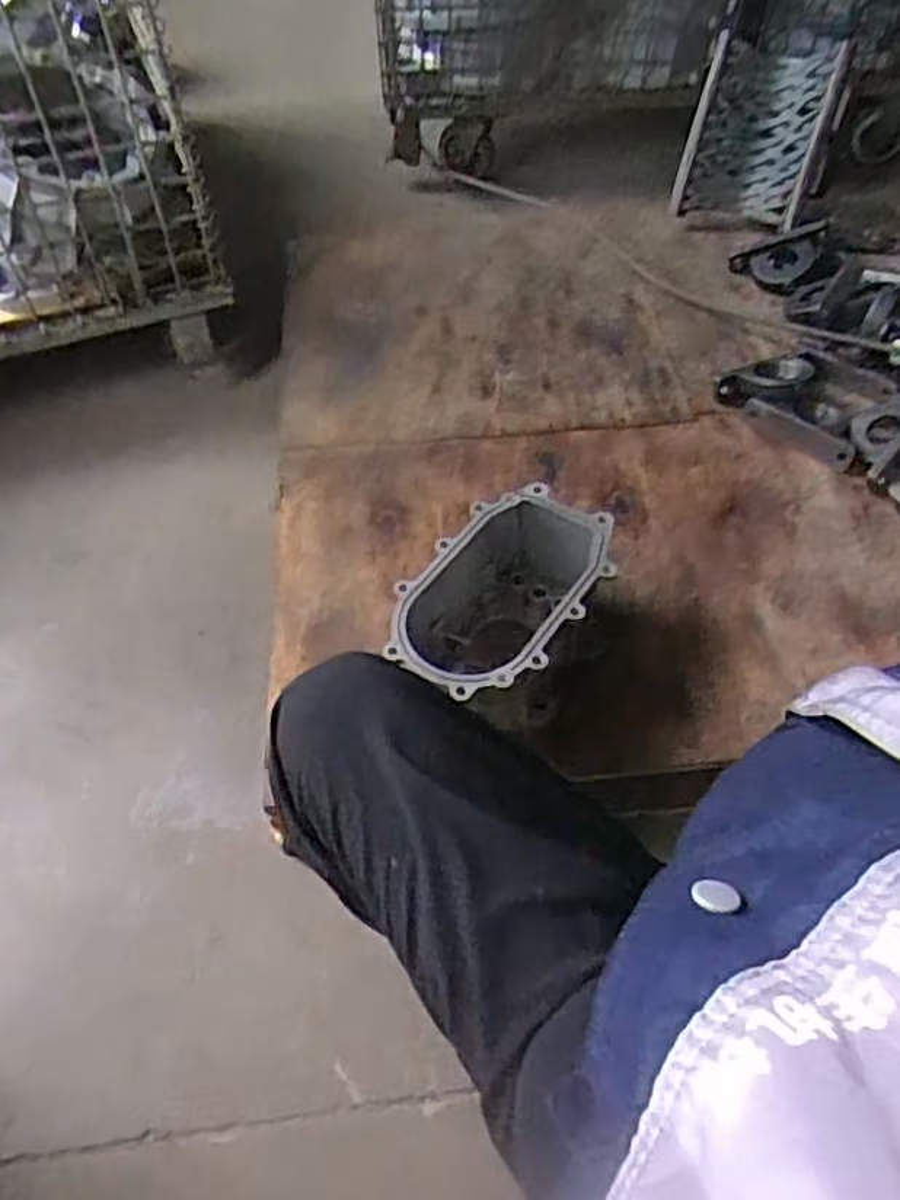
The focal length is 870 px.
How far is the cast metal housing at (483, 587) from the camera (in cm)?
89.3
